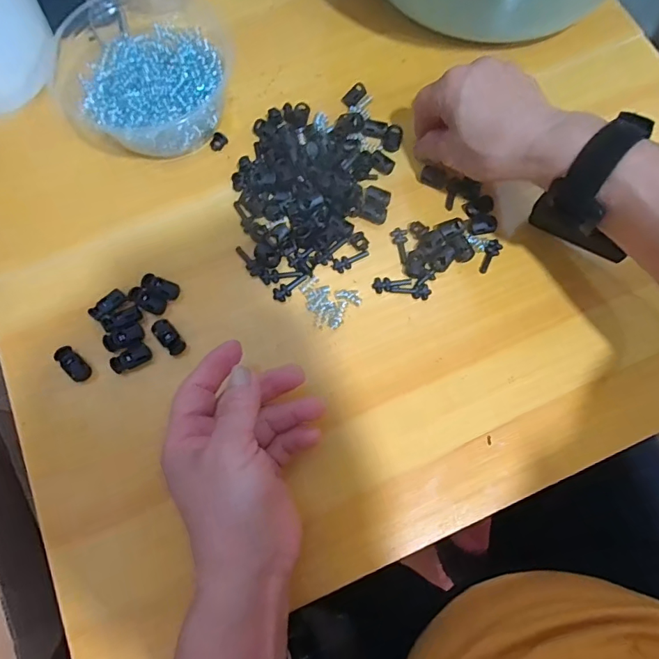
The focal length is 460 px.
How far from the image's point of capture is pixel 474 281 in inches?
13.64

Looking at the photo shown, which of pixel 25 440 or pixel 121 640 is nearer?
pixel 121 640

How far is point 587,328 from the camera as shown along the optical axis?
0.336 metres

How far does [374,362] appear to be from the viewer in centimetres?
33.0

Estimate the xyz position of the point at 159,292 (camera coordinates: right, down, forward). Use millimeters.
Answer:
(-126, -27, 340)

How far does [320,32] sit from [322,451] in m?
0.369

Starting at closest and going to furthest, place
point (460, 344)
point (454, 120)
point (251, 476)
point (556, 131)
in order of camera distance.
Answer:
point (251, 476)
point (556, 131)
point (454, 120)
point (460, 344)

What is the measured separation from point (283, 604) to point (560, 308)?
272mm

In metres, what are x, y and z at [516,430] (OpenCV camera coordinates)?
(0.129, 0.070, 0.315)

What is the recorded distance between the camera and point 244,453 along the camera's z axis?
0.224 metres

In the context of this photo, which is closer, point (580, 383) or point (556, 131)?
point (556, 131)

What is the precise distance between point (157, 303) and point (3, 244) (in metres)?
0.136

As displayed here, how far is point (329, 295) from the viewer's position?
342mm

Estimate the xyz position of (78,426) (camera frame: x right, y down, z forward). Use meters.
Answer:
(-0.176, 0.068, 0.320)

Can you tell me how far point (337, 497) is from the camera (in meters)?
0.300

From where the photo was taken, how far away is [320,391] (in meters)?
0.323

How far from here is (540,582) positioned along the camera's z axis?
33.0cm

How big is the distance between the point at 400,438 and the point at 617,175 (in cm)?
20.3

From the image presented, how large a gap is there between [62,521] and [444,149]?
0.363 m

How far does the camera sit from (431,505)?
11.89 inches

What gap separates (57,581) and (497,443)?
0.988ft

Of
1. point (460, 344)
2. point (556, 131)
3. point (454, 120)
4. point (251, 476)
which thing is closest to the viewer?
point (251, 476)

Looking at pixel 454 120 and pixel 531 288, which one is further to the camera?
pixel 531 288
